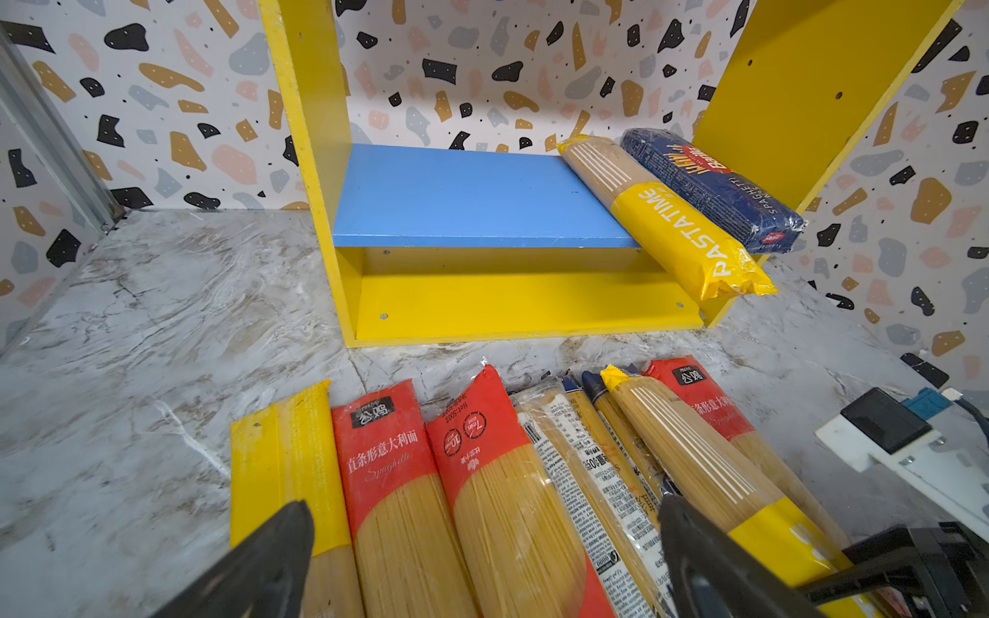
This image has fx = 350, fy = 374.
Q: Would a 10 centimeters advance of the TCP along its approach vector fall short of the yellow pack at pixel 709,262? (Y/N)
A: Y.
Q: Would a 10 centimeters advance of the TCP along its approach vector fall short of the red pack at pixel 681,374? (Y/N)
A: Y.
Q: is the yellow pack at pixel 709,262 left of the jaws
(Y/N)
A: N.
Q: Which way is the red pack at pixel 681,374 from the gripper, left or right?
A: Right.
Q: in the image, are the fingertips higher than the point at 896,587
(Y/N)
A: Y.
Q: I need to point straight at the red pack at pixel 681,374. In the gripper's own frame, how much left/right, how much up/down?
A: Right: 22.8 centimeters, then down: 13.9 centimeters.
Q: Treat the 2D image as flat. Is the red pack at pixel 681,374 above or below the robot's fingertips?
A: Above.
